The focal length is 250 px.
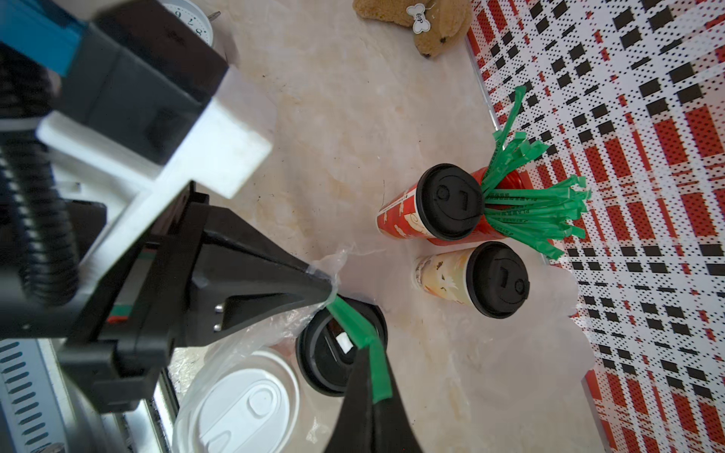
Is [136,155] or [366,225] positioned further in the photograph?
[366,225]

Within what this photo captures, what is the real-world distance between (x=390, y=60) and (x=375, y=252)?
0.364 m

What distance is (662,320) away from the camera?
0.475m

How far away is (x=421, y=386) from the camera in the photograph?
1.458 feet

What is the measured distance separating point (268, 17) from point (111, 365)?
1.698 ft

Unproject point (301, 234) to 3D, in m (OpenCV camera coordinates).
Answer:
(-0.101, 0.017, 0.408)

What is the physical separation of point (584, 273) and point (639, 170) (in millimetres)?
235

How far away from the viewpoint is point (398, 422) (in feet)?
0.206

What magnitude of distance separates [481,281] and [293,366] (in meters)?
0.222

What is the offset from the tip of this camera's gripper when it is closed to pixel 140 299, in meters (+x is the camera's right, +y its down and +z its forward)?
(-0.085, -0.024, 0.000)

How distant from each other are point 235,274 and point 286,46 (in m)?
0.448

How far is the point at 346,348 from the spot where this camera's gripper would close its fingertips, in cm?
14.9

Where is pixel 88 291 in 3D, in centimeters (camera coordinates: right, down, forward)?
(-10.5, 2.4, 9.6)

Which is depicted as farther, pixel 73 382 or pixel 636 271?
pixel 636 271

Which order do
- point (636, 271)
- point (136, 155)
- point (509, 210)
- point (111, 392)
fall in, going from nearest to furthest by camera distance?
point (136, 155) → point (111, 392) → point (509, 210) → point (636, 271)

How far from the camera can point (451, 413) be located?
458 mm

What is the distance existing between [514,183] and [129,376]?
45.0 cm

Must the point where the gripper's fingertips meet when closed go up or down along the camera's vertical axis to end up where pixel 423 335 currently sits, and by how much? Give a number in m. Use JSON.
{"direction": "down", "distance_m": 0.139}

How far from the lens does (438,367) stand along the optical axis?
0.461 m

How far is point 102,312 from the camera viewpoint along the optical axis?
90 mm

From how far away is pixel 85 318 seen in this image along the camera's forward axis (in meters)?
0.088

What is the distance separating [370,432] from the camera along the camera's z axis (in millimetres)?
62

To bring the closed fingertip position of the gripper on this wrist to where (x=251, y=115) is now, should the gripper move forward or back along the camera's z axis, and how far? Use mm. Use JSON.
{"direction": "back", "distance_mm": 19}

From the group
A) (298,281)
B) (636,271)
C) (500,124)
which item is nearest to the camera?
(298,281)

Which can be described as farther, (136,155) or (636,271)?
(636,271)

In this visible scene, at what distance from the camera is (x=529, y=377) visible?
0.533 metres

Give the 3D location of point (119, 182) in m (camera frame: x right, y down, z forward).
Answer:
(-0.083, -0.013, 0.085)
